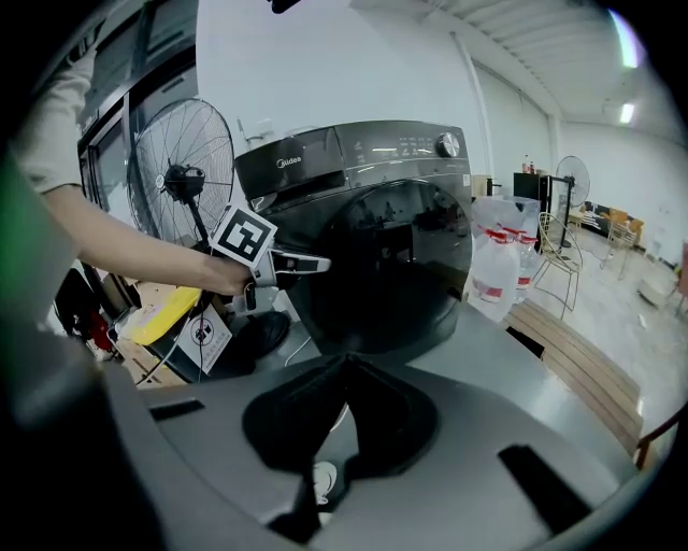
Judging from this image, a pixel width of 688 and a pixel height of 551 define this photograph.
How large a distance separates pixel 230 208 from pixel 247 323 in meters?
1.26

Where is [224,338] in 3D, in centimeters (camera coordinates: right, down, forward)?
(-60.4, 30.8, 65.8)

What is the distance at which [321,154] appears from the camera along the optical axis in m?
0.27

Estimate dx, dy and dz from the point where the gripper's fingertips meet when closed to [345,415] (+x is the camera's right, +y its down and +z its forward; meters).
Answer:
(0.001, 0.555, 0.469)

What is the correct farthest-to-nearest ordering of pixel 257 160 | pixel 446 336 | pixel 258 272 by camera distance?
1. pixel 446 336
2. pixel 257 160
3. pixel 258 272

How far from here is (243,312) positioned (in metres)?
0.24

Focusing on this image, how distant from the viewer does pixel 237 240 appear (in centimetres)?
18.1

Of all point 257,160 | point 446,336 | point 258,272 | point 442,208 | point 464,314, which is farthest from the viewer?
point 464,314

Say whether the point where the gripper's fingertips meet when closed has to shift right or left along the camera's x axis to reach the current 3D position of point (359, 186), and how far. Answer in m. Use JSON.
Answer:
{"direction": "right", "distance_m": 0.033}

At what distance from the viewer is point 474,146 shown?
1.07 metres

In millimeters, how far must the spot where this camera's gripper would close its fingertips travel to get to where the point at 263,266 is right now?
166

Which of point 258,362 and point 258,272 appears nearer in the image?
point 258,272

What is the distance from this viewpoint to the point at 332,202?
12.32 inches

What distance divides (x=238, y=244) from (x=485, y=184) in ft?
6.81

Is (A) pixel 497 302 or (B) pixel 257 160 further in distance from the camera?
(A) pixel 497 302

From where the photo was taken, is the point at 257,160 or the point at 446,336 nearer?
the point at 257,160

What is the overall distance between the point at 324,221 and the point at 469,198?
1.456 feet

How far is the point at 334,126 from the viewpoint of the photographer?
251 millimetres

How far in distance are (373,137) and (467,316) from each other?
37.99 inches

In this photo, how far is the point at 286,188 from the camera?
28.5 centimetres

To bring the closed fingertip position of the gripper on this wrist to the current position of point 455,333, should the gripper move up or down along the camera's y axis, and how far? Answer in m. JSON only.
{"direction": "down", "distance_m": 0.241}

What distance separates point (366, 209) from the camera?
32.2cm

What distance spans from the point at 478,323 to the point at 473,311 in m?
0.09

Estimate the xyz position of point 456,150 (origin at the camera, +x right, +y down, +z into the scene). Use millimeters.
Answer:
(280, -322, 306)

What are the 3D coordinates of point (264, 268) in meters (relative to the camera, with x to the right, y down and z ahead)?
(-0.115, -0.010, 0.214)

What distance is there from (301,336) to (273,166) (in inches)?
38.52

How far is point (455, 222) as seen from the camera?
381 mm
